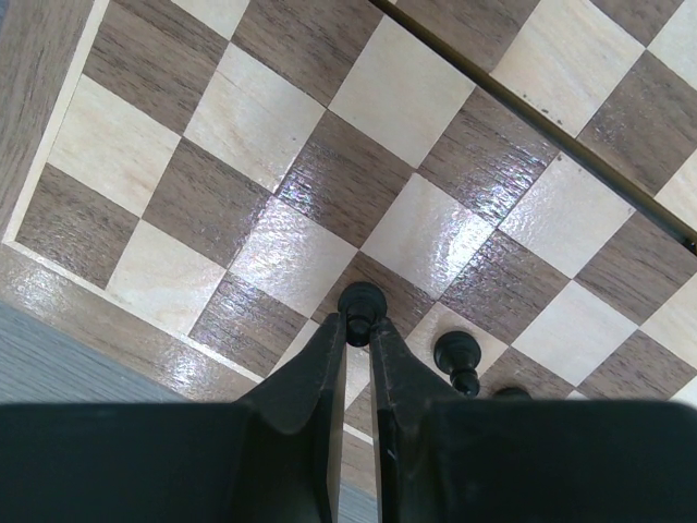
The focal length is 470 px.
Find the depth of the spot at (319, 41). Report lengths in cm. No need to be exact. 13 cm
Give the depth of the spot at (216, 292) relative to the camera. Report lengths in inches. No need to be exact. 6 in
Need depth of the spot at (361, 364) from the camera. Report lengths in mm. 163 mm
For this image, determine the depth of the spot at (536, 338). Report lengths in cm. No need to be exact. 16 cm
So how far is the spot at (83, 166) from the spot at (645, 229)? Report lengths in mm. 169 mm
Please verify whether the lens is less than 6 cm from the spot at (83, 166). no
